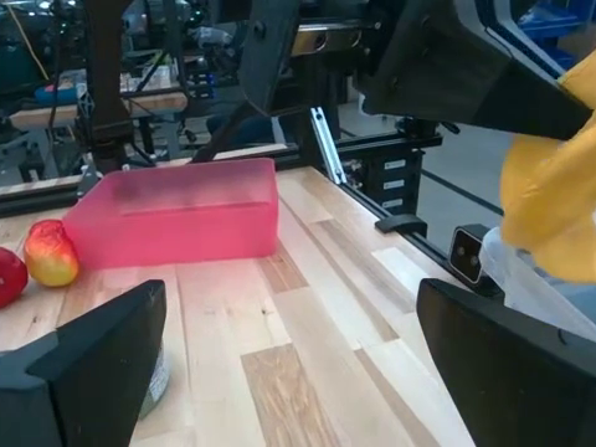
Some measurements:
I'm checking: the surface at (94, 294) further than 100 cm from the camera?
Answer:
no
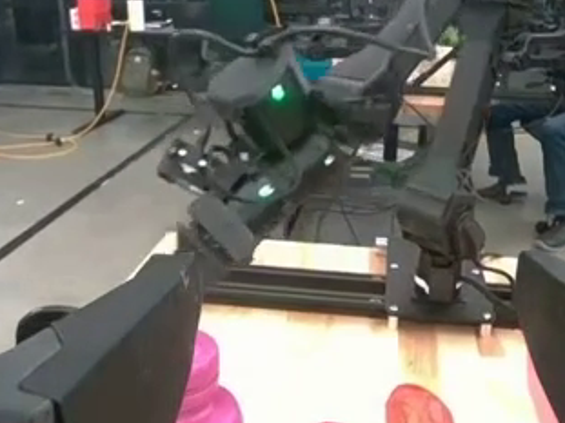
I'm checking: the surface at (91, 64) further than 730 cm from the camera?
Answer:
no
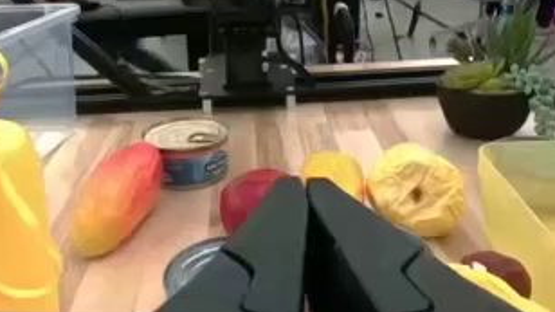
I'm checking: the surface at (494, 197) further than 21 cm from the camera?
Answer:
yes
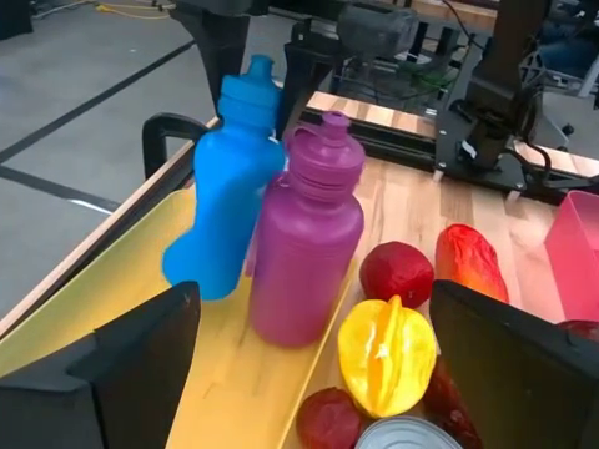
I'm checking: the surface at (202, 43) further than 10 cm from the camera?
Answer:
yes
